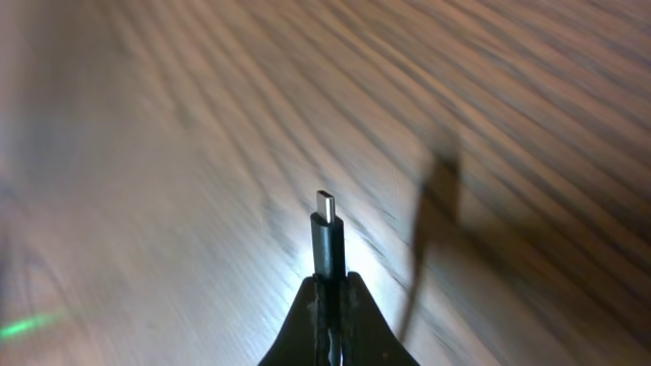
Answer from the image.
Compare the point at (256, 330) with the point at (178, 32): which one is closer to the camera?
the point at (256, 330)
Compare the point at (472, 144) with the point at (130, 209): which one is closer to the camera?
the point at (472, 144)
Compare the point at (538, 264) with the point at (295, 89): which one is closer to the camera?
the point at (538, 264)
